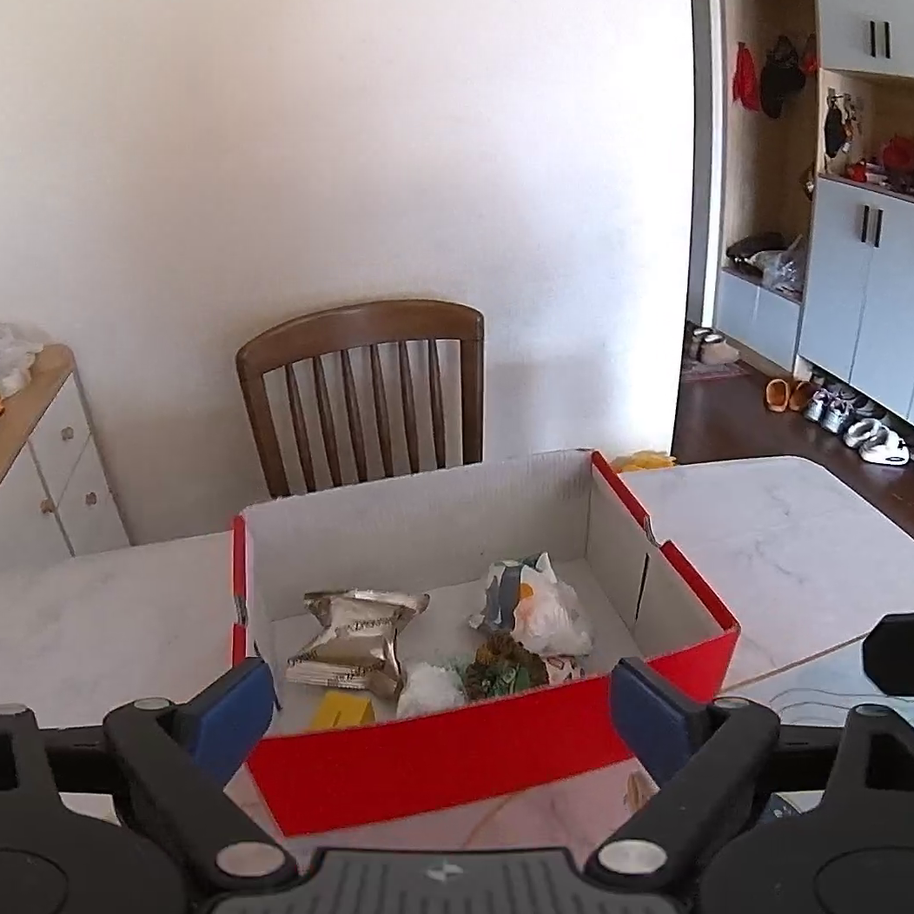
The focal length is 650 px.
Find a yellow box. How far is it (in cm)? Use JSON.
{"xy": [341, 707], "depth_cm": 40.5}
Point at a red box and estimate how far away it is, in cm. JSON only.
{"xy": [432, 534], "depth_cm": 51.1}
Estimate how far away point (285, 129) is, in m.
0.971
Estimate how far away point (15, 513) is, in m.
0.757
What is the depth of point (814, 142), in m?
2.047
